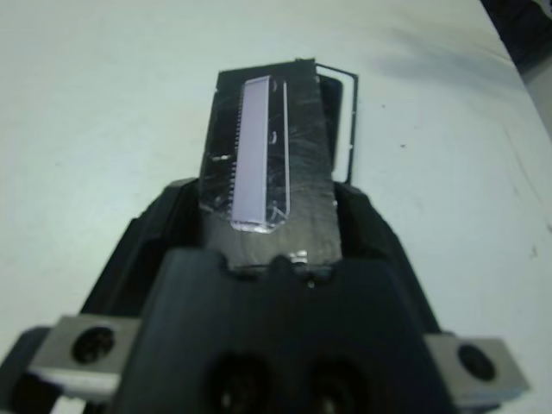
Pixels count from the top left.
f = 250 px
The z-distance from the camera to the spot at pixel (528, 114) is 24 cm.
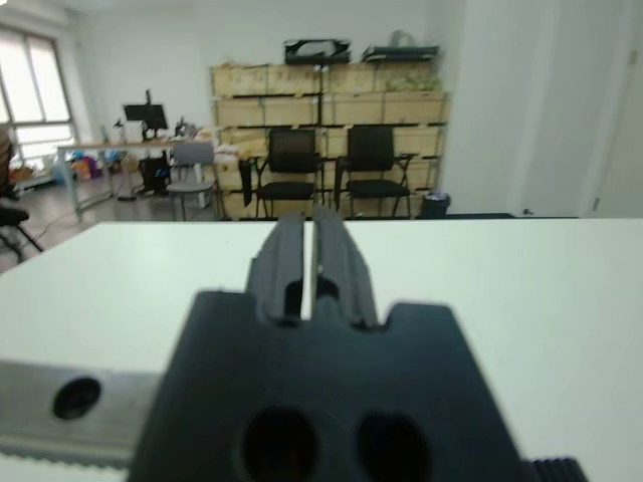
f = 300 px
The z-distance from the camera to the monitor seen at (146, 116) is 321 cm.
